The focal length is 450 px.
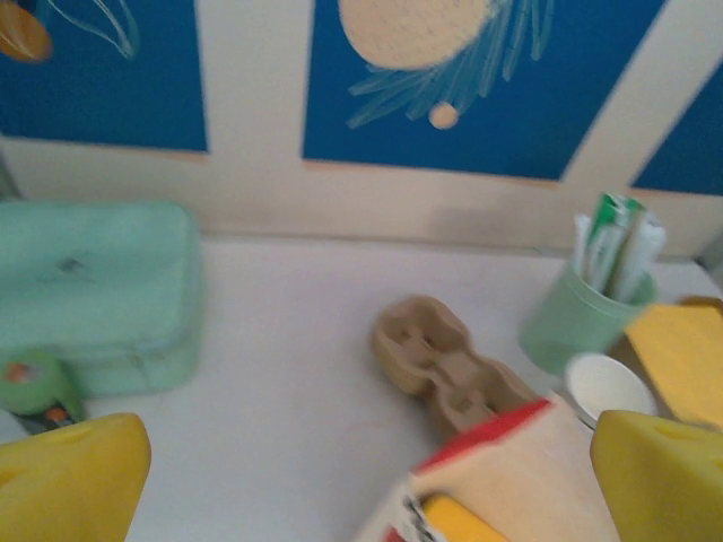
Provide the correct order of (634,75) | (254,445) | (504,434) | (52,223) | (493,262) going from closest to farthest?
(504,434) → (254,445) → (52,223) → (634,75) → (493,262)

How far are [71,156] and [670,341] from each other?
86.8 cm

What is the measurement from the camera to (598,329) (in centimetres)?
53.0

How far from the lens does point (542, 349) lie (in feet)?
1.954

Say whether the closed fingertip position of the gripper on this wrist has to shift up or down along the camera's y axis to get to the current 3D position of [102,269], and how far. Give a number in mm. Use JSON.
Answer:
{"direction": "up", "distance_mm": 36}

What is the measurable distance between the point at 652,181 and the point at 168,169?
0.761 m

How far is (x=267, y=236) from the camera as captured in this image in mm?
717

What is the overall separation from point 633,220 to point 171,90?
1.893 feet

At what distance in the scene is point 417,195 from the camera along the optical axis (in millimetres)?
703

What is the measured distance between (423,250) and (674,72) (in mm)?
423

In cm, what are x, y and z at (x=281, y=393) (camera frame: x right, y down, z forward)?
(-9.5, 14.5, 52.3)

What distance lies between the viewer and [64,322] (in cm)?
43.4

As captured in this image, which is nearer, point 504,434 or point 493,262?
point 504,434

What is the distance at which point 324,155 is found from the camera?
63.0 centimetres

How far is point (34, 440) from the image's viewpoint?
0.258ft

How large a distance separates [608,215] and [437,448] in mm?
341

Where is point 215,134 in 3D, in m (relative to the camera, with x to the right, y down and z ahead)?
(-0.195, -0.180, 0.588)

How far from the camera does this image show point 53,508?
69mm

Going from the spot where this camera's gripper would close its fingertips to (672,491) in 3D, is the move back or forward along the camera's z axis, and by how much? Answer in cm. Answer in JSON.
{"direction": "back", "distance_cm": 2.2}

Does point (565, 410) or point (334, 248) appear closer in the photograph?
point (565, 410)

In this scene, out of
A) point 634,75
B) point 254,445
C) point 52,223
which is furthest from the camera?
point 634,75

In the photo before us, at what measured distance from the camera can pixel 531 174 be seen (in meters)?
0.696

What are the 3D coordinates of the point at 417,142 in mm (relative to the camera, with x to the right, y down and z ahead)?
(79, -182, 633)

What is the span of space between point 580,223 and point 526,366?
0.685 ft

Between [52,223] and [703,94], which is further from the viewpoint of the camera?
[703,94]

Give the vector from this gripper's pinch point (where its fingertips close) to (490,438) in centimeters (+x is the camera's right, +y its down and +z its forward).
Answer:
(7.2, 6.1, 15.8)

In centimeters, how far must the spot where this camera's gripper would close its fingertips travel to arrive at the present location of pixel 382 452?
43.5
